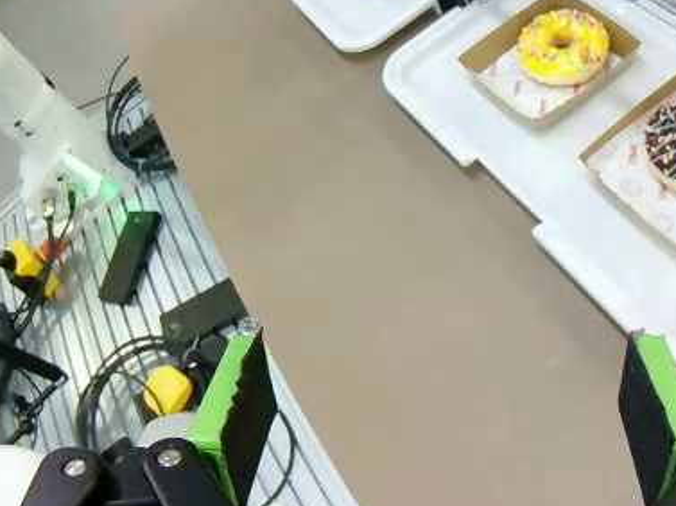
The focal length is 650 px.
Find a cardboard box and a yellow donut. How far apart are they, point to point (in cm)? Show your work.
Cardboard box: pixel (556, 101), depth ≈ 61.7 cm
Yellow donut: pixel (565, 42), depth ≈ 64.4 cm
Difference in the image plane ≈ 6.6 cm
Depth difference = 64.4 - 61.7 = 2.7 cm
Distance = √(difference in the image plane² + depth difference²) = √(6.6² + 2.7²) = 7.1 cm
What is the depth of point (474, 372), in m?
0.51
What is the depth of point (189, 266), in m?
0.86
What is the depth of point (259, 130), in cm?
75.1
